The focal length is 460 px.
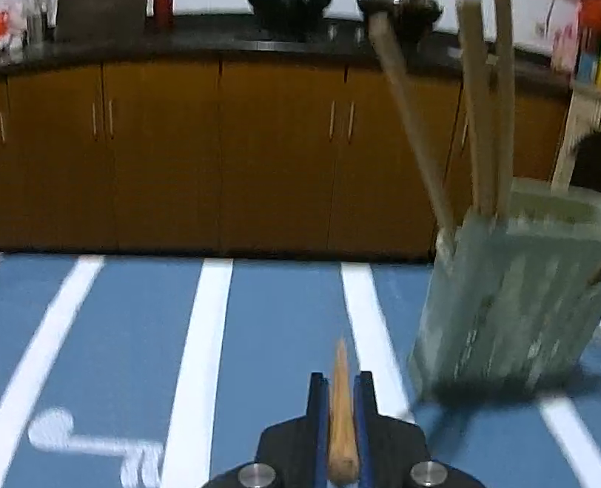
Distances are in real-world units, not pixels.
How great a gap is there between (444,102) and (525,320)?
4.149 ft

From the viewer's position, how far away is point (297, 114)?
1386mm

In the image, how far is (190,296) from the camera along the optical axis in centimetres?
39.3

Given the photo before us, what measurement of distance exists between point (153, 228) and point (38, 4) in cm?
118.9

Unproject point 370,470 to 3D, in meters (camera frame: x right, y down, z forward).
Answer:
(0.013, 0.044, 0.080)

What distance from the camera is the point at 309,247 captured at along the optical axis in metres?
1.627

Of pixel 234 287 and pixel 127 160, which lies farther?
pixel 127 160

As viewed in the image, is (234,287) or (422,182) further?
(422,182)

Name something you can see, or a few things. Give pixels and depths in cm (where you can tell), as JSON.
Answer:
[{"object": "chopstick", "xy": [340, 422]}, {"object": "green holder", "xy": [521, 296], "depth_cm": 25.3}, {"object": "striped tablecloth", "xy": [46, 326], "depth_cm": 33.9}]

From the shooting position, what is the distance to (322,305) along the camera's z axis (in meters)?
0.393

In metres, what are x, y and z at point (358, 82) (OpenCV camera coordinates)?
(0.173, -0.505, 1.345)

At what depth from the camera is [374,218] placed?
1.581 m

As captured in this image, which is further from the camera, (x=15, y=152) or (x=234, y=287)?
(x=15, y=152)

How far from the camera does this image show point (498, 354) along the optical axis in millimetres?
279

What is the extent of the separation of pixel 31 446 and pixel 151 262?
22.8 centimetres

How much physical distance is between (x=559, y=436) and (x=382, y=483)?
10.63 inches

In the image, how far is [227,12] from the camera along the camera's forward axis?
171.1 centimetres

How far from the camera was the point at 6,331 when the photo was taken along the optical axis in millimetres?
327
